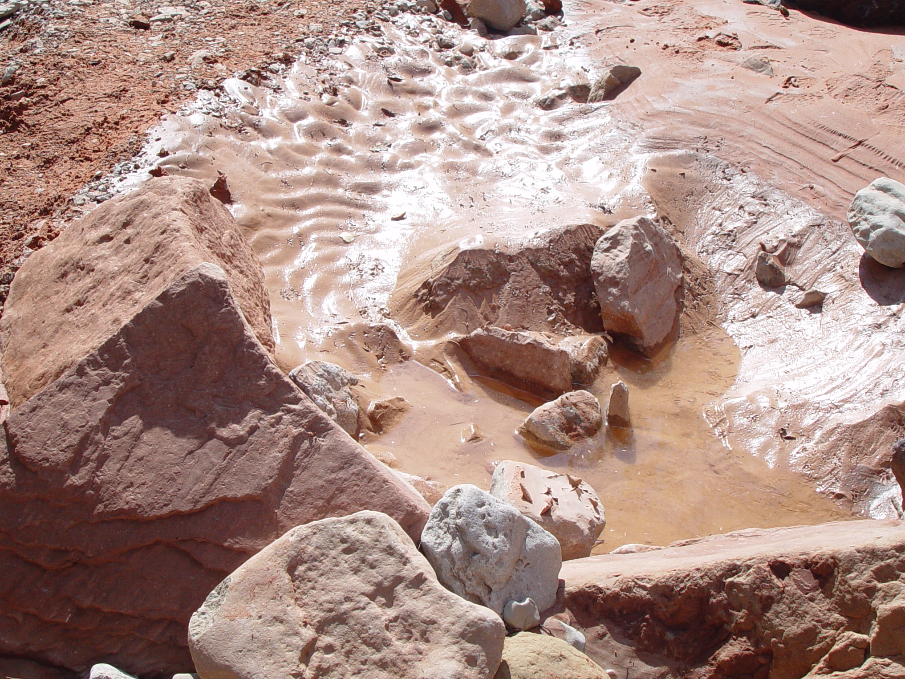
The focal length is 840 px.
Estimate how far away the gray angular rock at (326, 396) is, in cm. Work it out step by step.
Opposite edges: (290, 371), (357, 432)
Actual size ≈ 34.6 cm
Apparent size = sqrt((357 - 290)^2 + (432 - 371)^2) = 91 px
Depth = focal length * actual size / apparent size = 840 * 34.6 / 91 = 319.4 cm
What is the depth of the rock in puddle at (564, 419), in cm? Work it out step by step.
Opposite edges: (519, 432), (593, 395)
Actual size ≈ 33.9 cm
Apparent size = sqrt((593 - 519)^2 + (432 - 395)^2) = 83 px
Depth = focal length * actual size / apparent size = 840 * 33.9 / 83 = 343.1 cm
